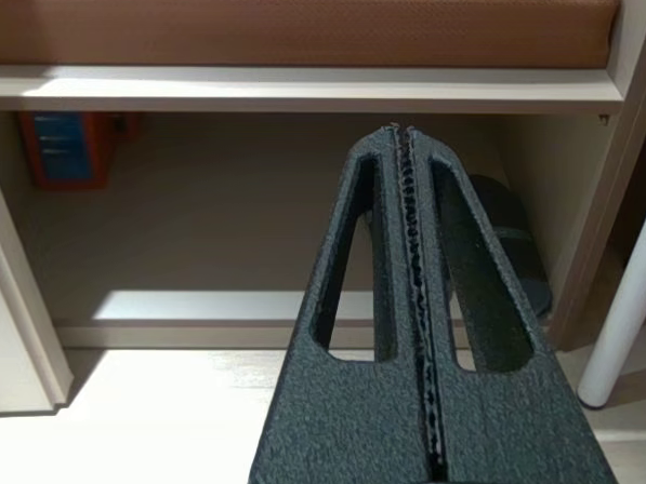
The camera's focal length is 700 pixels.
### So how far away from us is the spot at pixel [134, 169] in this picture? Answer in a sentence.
The depth of the spot at pixel [134, 169] is 114.7 cm.

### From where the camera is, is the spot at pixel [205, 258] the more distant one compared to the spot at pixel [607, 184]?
Yes

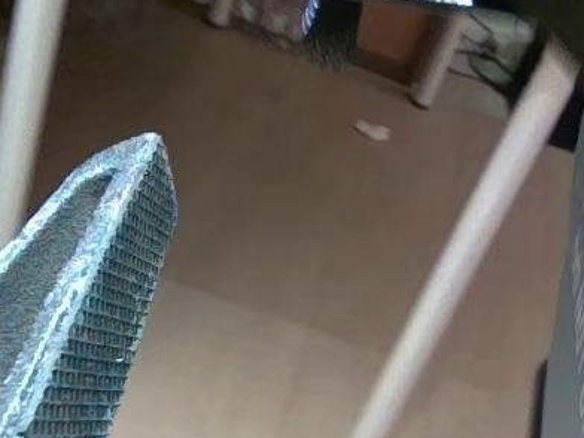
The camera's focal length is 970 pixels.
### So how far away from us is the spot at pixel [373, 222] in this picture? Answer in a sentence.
The depth of the spot at pixel [373, 222] is 168.7 cm.

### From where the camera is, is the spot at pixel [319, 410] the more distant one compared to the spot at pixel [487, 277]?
No

